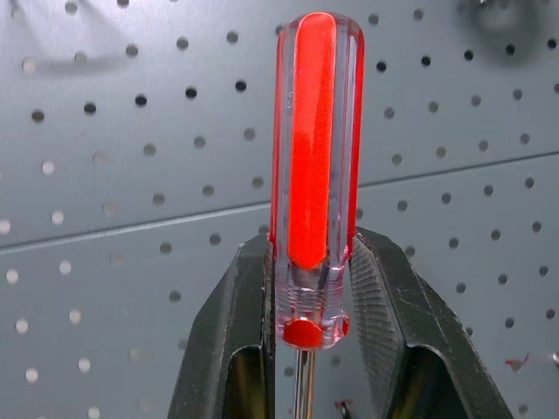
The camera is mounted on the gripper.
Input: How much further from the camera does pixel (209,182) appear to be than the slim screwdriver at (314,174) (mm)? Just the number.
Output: 101
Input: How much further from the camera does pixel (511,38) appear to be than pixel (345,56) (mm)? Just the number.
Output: 117
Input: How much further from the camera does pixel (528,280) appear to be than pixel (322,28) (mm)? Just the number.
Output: 121
